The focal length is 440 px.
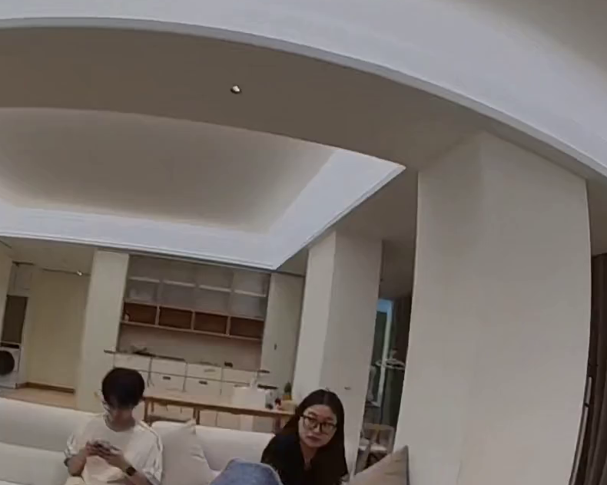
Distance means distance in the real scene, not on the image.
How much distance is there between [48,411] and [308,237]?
3.010 m

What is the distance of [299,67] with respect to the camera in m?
1.789

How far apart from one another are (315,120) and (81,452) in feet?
6.442

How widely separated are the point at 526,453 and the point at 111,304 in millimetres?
4758

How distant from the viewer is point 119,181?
3900 mm

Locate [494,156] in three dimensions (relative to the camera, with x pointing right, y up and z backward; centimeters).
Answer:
(93.0, 44.8, -203.1)

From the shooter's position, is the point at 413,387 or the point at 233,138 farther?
the point at 233,138

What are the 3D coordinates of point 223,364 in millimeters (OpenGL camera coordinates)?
(-974, -1495, -5131)

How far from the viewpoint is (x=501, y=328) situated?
1.817 metres

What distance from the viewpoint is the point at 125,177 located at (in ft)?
12.516

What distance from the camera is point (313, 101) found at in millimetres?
2032

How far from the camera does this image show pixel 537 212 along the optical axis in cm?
203.6

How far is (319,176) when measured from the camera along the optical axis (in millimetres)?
3617

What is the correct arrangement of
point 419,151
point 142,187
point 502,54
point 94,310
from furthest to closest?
point 94,310 > point 142,187 > point 419,151 > point 502,54

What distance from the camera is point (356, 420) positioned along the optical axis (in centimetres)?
358.3

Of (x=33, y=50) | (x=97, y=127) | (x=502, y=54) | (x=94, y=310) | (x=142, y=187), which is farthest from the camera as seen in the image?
(x=94, y=310)

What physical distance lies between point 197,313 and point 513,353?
4117 millimetres

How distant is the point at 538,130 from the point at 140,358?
4761 mm

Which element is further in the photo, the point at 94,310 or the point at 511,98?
the point at 94,310

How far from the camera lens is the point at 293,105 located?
2080mm

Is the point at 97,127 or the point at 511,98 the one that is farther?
the point at 97,127

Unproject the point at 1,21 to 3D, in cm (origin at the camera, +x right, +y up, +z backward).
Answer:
(-116.1, 101.3, -140.3)

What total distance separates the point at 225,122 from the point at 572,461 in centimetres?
251.4
